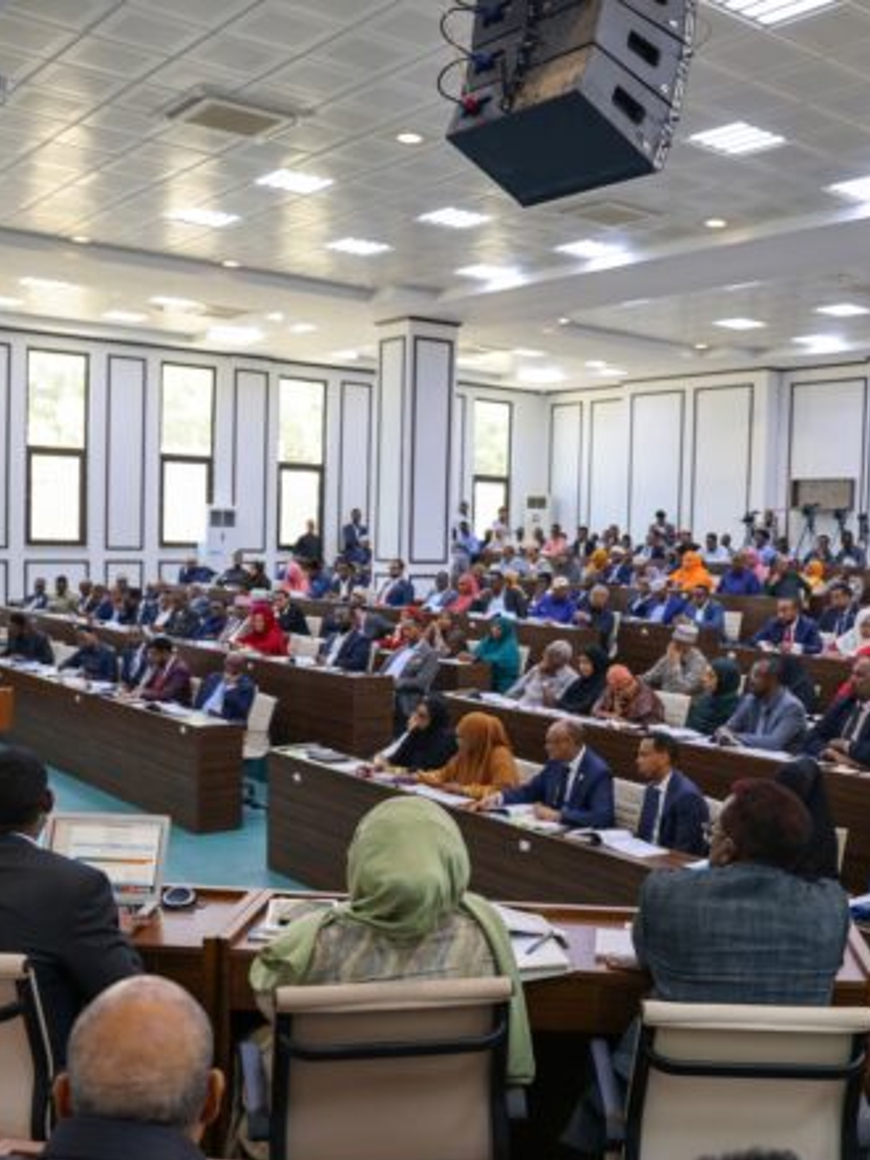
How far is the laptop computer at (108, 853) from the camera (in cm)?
326.0
